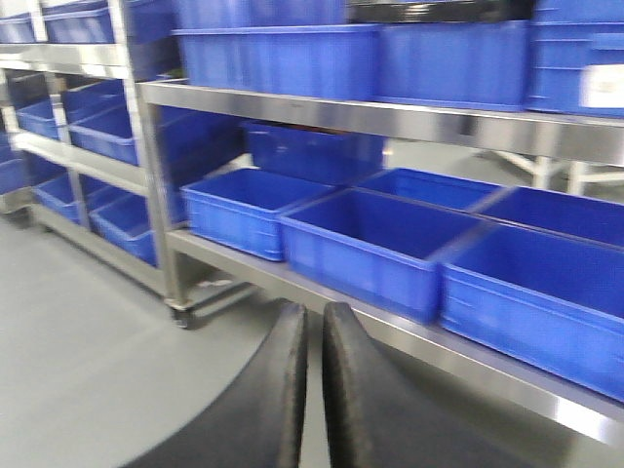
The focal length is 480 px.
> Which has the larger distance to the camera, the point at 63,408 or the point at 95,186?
the point at 95,186
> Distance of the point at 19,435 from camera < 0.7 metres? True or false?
false
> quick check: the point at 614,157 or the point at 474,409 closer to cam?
the point at 614,157
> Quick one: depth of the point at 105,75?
around 1.62 metres
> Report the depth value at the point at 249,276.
around 1.42 metres
